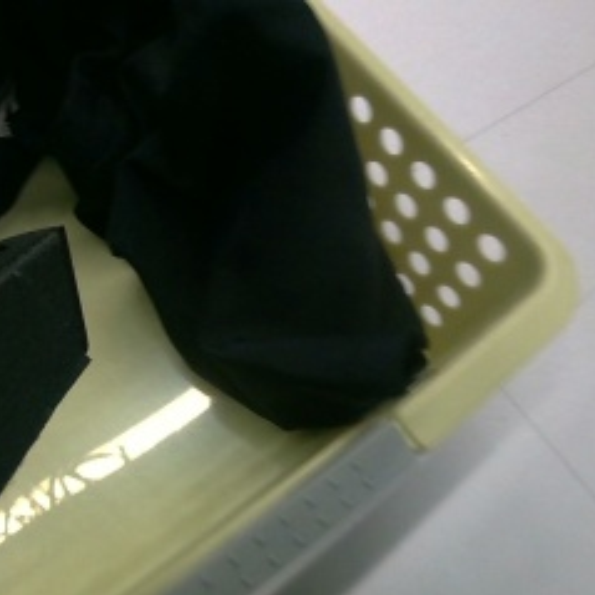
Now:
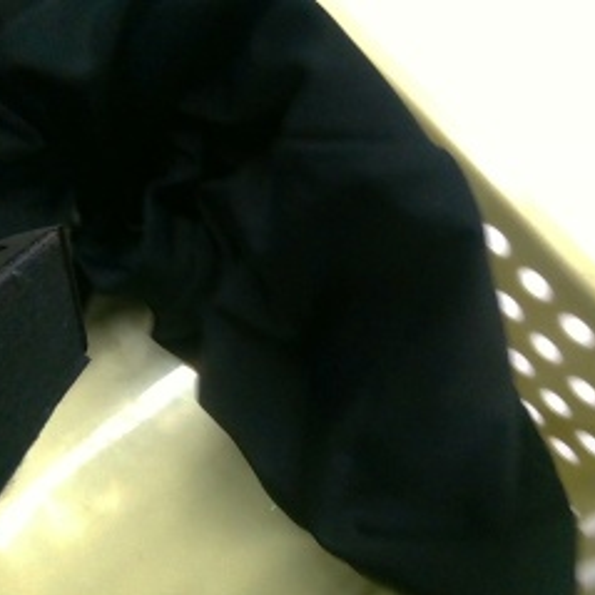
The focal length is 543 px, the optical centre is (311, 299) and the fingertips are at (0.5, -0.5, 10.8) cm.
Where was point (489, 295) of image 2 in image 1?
[341, 116]
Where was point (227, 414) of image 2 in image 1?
[131, 250]
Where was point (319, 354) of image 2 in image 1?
[211, 191]
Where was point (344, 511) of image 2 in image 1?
[224, 326]
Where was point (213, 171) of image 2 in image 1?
[131, 48]
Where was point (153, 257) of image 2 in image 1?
[74, 117]
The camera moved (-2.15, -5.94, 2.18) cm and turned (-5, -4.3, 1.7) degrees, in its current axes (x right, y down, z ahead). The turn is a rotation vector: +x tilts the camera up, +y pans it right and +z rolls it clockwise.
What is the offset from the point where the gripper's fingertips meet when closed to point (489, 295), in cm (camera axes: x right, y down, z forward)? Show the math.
Match in image 1: (341, 116)
Lens distortion: small
Corrected for the turn = (341, 116) rotated by (5, 4.3, -1.7) degrees = (377, 59)
Parallax in y = 59 − 295 = -236 px
Pixels from centre = 59 − 299 = -240 px
Depth = (focal length × move down − pixels from centre × move ahead) ÷ parallax = (543 × (-5.94) − (-240) × 2.18) ÷ (-236) = (-3225.42 − (-523.2)) ÷ (-236) = -2702.22 ÷ (-236) = 11.5 cm
Right of the camera = (x − centre x) × depth ÷ focal length = (489 − 311) × 11.5 ÷ 543 = 3.8 cm
Down from the camera = (y − centre y) × depth ÷ focal length = (295 − 299) × 11.5 ÷ 543 = -0.1 cm
From the fingertips = (right, down, depth) − fingertips = (3.8, -0.1, 11.5) − (0.5, -0.5, 10.8) = (3.3, 0.4, 0.7) cm
Between the fingers? maybe
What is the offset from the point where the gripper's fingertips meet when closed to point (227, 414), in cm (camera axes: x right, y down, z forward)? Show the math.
Match in image 1: (131, 250)
Lens distortion: small
Corrected for the turn = (131, 250) rotated by (5, 4.3, -1.7) degrees = (171, 208)
Parallax in y = 208 − 414 = -206 px
Pixels from centre = 208 − 299 = -91 px
Depth = (focal length × move down − pixels from centre × move ahead) ÷ parallax = (543 × (-5.94) − (-91) × 2.18) ÷ (-206) = (-3225.42 − (-198.38)) ÷ (-206) = -3027.04 ÷ (-206) = 14.7 cm
Right of the camera = (x − centre x) × depth ÷ focal length = (227 − 311) × 14.7 ÷ 543 = -2.3 cm
Down from the camera = (y − centre y) × depth ÷ focal length = (414 − 299) × 14.7 ÷ 543 = 3.1 cm
From the fingertips = (right, down, depth) − fingertips = (-2.3, 3.1, 14.7) − (0.5, -0.5, 10.8) = (-2.8, 3.6, 3.9) cm
Between the fingers? no
